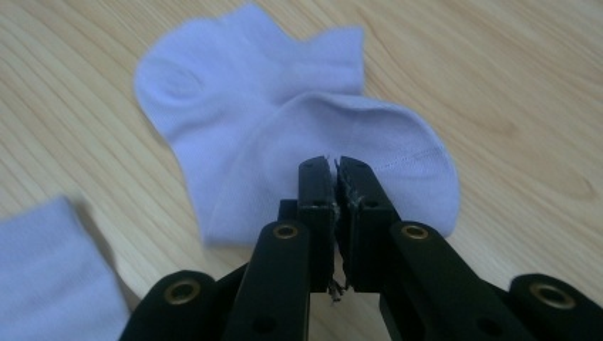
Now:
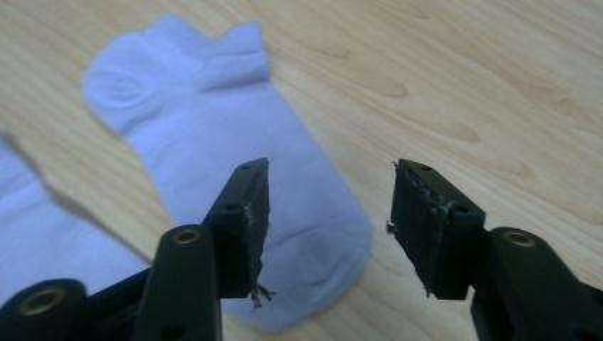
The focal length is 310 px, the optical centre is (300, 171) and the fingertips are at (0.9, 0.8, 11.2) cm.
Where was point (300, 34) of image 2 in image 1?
[450, 97]
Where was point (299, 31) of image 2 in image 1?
[448, 93]
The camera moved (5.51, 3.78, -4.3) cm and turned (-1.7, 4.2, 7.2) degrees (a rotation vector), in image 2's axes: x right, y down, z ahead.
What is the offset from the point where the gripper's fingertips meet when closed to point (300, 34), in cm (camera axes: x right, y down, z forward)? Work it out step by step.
Match in image 1: (450, 97)
Lens distortion: small
Without the rotation = (450, 97) rotated by (1.7, -4.2, -7.2) degrees = (413, 73)
Disparity in x = 413 - 300 = 113 px
Pixels from centre = 413 - 300 = 113 px
Depth = (focal length * move right - pixels from centre * move ahead) / disparity = (310 * 5.51 - 113 * (-4.3)) / 113 = (1708.1 - (-485.9)) / 113 = 2194 / 113 = 19.4 cm
Right of the camera = (x - centre x) * depth / focal length = (300 - 300) * 19.4 / 310 = 0.0 cm
Down from the camera = (y - centre y) * depth / focal length = (34 - 171) * 19.4 / 310 = -8.6 cm
From the fingertips = (right, down, depth) - fingertips = (0.0, -8.6, 19.4) - (0.9, 0.8, 11.2) = (-0.9, -9.4, 8.2) cm
If I closed now, would that point be between the fingertips? no
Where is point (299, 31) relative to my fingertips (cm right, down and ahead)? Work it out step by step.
Match in image 1: (448, 93)
Lens distortion: small
Without the rotation = (448, 93) rotated by (1.7, -4.2, -7.2) degrees = (411, 69)
Disparity in x = 411 - 299 = 112 px
Pixels from centre = 411 - 300 = 111 px
Depth = (focal length * move right - pixels from centre * move ahead) / disparity = (310 * 5.51 - 111 * (-4.3)) / 112 = (1708.1 - (-477.3)) / 112 = 2185.4 / 112 = 19.5 cm
Right of the camera = (x - centre x) * depth / focal length = (299 - 300) * 19.5 / 310 = -0.1 cm
Down from the camera = (y - centre y) * depth / focal length = (31 - 171) * 19.5 / 310 = -8.8 cm
From the fingertips = (right, down, depth) - fingertips = (-0.1, -8.8, 19.5) - (0.9, 0.8, 11.2) = (-1.0, -9.6, 8.3) cm
If I closed now, would that point be between the fingertips? no
